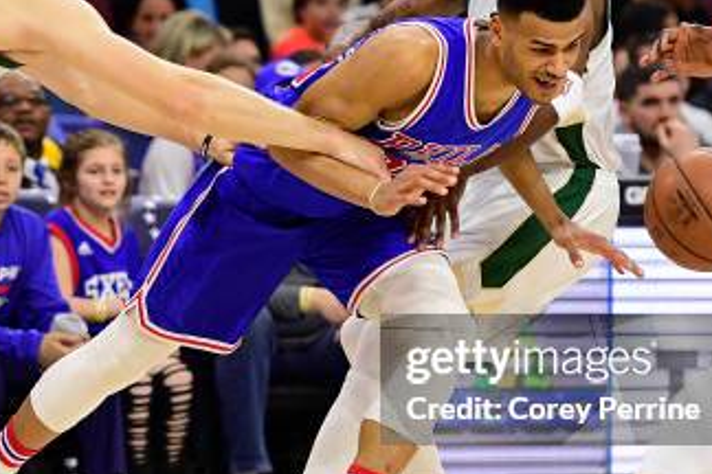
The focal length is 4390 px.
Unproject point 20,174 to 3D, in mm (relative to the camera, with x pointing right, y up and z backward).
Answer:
(-1184, 221, -15485)

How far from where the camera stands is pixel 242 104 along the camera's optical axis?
10.3 m

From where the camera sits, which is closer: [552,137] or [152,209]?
[552,137]

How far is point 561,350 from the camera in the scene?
54.0 ft

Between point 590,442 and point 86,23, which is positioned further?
point 590,442

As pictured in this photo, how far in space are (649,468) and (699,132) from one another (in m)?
11.0

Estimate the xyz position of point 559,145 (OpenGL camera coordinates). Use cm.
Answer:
(61, 28, -1328)

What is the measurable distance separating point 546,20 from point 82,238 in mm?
5965

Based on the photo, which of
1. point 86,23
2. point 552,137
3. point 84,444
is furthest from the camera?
point 84,444

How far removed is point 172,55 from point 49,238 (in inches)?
114

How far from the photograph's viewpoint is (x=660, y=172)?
38.3ft

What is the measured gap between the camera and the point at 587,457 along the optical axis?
1651cm

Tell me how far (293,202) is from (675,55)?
4.34 ft

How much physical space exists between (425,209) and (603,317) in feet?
16.6

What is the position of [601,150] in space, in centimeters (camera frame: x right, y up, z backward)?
(75, 26, -1340)

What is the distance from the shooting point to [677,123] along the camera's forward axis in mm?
17610

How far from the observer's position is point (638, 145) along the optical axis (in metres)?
16.9

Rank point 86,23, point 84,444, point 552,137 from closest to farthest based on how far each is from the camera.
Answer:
point 86,23 < point 552,137 < point 84,444

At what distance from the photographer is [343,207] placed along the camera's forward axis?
11.5m

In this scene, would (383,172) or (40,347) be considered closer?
(383,172)

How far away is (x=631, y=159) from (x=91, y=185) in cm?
228

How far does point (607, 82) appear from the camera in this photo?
13.4 meters

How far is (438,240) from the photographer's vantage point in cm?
1191
